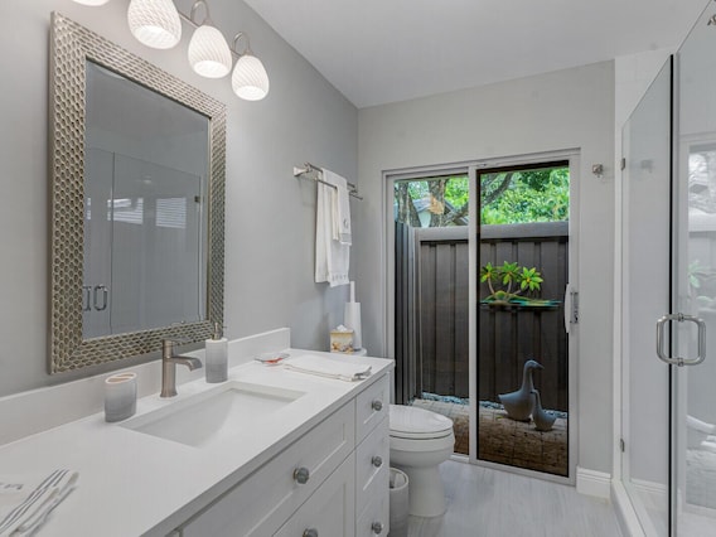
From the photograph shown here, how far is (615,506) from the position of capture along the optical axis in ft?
6.95

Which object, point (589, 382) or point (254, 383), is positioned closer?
point (254, 383)

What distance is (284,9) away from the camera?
5.85ft

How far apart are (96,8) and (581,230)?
243 centimetres

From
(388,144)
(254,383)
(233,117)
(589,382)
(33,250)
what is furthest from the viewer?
(388,144)

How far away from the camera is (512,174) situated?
2.57 m

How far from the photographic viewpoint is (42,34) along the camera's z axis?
0.98 m

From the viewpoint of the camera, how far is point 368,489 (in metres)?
1.51

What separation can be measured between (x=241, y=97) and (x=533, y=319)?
209cm

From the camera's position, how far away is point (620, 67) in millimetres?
2230

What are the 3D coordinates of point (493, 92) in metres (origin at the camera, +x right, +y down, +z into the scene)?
(0.84, -1.10, 2.52)

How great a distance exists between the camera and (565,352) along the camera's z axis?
2447 mm

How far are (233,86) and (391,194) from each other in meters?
1.56

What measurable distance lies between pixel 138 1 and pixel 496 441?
9.26ft

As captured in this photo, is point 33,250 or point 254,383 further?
point 254,383

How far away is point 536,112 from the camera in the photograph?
242 cm

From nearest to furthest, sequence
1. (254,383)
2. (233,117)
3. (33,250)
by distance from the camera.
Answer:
(33,250)
(254,383)
(233,117)

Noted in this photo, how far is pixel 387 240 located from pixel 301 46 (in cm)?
135

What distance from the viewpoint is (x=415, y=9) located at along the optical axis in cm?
179

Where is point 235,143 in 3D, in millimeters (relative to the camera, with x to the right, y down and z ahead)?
(-520, -529, 1660)

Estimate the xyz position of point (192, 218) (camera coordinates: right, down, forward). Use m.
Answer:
(-0.61, -0.18, 1.43)

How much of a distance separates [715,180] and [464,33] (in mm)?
1279
